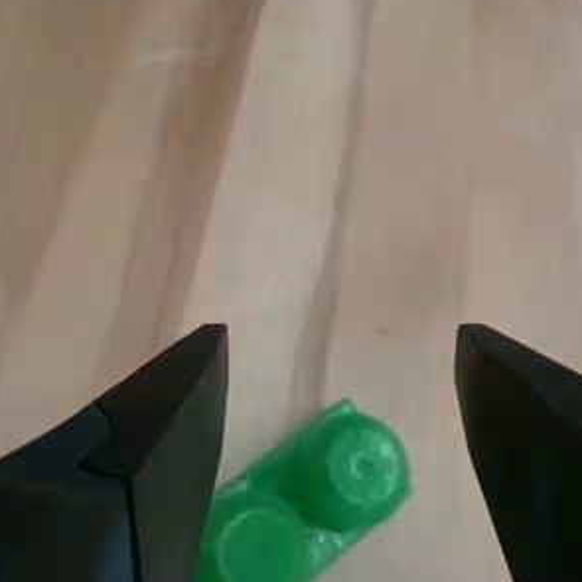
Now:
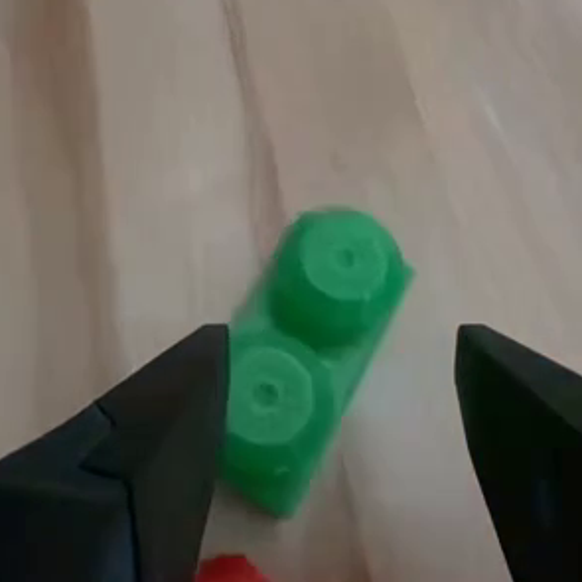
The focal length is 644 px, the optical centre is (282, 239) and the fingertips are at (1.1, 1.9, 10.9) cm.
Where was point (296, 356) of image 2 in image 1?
[290, 523]
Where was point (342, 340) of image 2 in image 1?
[332, 525]
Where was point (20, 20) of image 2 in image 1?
[177, 109]
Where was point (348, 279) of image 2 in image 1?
[359, 484]
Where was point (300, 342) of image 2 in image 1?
[297, 514]
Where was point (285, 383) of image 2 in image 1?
[275, 547]
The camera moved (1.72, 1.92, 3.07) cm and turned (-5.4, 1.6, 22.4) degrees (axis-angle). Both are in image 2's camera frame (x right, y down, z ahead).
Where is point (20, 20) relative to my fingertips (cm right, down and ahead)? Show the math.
In image 1: (177, 109)
Lens distortion: small
With the camera's turn undone = (177, 109) rotated by (5.4, -1.6, -22.4) degrees = (102, 100)
Shift in x = 102 − 20 = 82 px
Pixels from centre = 102 − 282 = -180 px
Depth = (focal length × move right − pixels from centre × move ahead) ÷ shift = (644 × 1.72 − (-180) × 3.07) ÷ 82 = (1107.68 − (-552.6)) ÷ 82 = 1660.28 ÷ 82 = 20.2 cm
Right of the camera = (x − centre x) × depth ÷ focal length = (20 − 282) × 20.2 ÷ 644 = -8.2 cm
Down from the camera = (y − centre y) × depth ÷ focal length = (20 − 239) × 20.2 ÷ 644 = -6.9 cm
From the fingertips = (right, down, depth) − fingertips = (-8.2, -6.9, 20.2) − (1.1, 1.9, 10.9) = (-9.3, -8.8, 9.3) cm
Between the fingers? no
